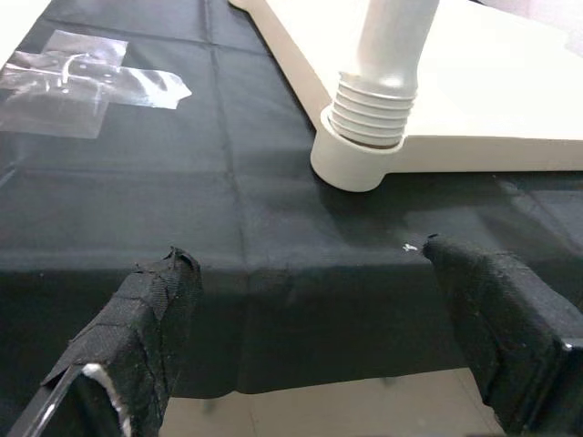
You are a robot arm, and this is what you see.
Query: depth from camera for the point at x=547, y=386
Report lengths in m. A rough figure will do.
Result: Roughly 0.06 metres from the viewpoint.
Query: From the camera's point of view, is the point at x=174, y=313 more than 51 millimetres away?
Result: Yes
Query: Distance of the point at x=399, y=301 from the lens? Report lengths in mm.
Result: Roughly 215 millimetres.
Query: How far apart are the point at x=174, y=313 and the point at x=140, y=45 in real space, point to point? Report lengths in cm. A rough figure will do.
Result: That's roughly 31 centimetres.
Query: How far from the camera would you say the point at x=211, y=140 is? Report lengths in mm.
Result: Roughly 248 millimetres.
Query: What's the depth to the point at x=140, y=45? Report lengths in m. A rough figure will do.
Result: Looks like 0.32 metres.
